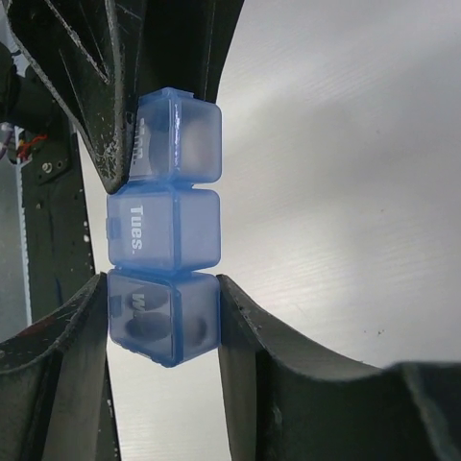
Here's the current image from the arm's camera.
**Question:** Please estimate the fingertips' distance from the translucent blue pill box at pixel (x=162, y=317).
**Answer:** 34 millimetres

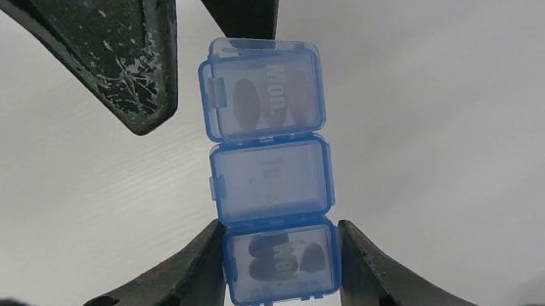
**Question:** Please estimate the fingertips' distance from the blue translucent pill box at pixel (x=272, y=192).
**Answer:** 29 millimetres

